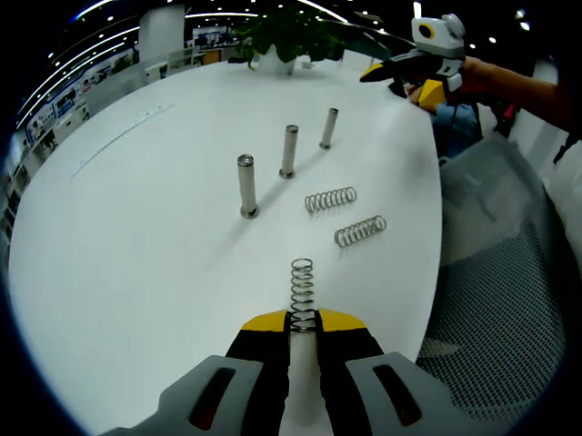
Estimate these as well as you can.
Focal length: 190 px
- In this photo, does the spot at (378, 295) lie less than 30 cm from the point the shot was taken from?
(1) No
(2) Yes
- (2) Yes
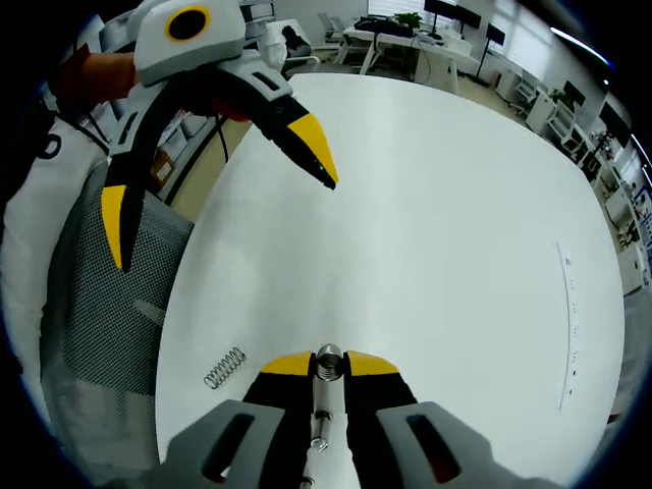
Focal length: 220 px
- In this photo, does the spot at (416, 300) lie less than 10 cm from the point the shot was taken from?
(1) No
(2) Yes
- (1) No
